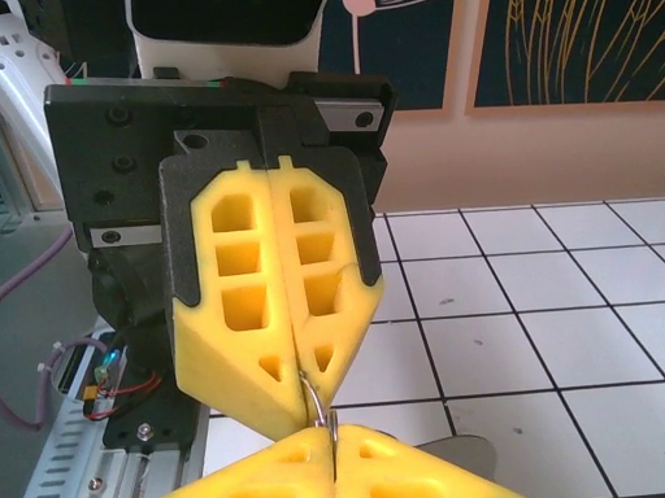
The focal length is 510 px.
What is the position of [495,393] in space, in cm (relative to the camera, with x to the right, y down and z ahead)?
(14.0, 12.4, 43.7)

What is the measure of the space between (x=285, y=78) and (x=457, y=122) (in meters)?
0.585

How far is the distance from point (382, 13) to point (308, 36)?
52.8 cm

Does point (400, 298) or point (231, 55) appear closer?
point (231, 55)

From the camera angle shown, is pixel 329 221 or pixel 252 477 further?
pixel 329 221

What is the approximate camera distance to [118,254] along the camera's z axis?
1.195ft

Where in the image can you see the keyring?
(318, 405)

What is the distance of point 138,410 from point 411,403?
0.228 metres

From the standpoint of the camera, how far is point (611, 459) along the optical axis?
384 mm

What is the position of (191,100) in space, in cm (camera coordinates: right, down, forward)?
(-3.7, -3.9, 13.4)

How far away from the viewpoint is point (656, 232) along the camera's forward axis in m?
0.638

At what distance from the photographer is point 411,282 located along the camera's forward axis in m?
0.565

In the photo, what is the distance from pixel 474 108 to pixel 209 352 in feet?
2.152

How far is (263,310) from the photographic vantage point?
11.9 cm

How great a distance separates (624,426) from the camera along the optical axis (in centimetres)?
40.9

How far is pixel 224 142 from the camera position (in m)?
0.131

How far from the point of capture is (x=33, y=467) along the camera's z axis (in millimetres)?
383

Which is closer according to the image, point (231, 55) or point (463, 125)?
point (231, 55)
